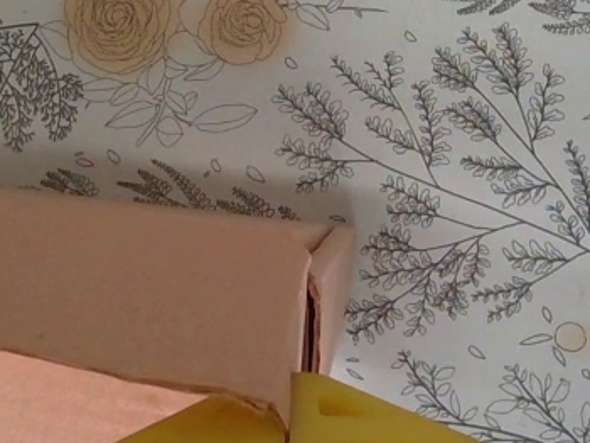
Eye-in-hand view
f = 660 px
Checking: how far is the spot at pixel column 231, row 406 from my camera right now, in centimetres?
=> 8.3 centimetres.
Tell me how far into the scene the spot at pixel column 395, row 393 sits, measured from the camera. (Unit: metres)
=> 0.210 metres.
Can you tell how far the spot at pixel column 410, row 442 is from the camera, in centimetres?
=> 7.4 centimetres.
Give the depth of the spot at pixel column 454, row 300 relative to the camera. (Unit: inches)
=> 8.1 inches.
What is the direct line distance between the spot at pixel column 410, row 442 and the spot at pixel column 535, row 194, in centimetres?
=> 14.2 centimetres.
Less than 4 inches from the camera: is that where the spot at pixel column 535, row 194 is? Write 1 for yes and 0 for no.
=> 0
